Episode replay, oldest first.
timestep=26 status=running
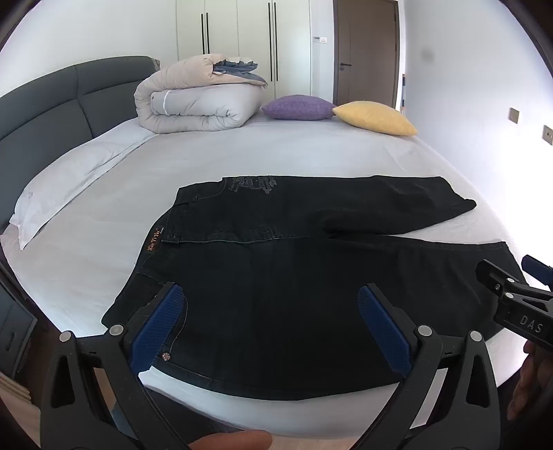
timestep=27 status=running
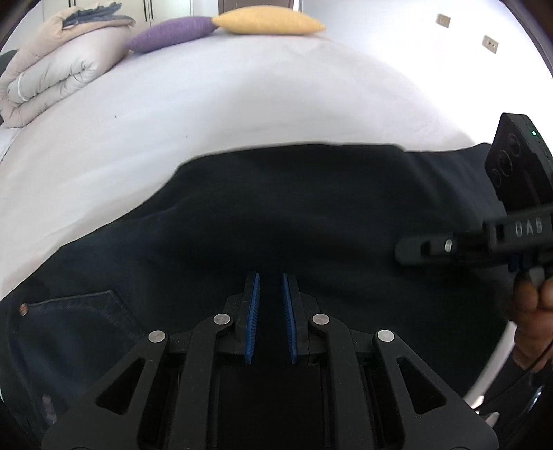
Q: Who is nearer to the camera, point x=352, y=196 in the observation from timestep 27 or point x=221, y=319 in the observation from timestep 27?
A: Point x=221, y=319 in the observation from timestep 27.
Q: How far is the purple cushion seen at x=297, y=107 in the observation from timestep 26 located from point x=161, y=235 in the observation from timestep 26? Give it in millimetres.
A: Roughly 1063 millimetres.
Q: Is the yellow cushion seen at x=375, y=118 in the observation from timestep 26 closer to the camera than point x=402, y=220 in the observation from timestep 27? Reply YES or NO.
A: NO.
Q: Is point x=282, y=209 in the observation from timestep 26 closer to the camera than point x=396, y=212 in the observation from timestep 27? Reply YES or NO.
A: NO.
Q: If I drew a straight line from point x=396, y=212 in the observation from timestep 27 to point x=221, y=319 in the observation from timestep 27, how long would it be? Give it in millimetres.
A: Roughly 152 millimetres.
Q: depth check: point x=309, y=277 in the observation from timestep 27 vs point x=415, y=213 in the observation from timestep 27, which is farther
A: Point x=415, y=213 in the observation from timestep 27.
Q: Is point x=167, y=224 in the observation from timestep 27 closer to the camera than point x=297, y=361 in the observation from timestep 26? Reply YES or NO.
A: YES.
